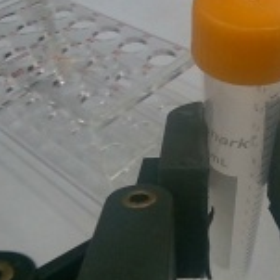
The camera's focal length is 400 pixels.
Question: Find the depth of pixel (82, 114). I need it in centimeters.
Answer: Its depth is about 20.5 cm.

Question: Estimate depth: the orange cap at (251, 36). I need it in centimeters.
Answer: The camera is 5.5 cm from the orange cap at (251, 36).

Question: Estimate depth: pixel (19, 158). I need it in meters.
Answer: It's 0.291 m away.

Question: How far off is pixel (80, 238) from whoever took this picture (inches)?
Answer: Maybe 9.3 in.

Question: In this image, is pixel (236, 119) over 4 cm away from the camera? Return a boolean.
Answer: True

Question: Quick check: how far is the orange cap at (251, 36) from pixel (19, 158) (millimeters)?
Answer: Roughly 256 mm in a straight line.

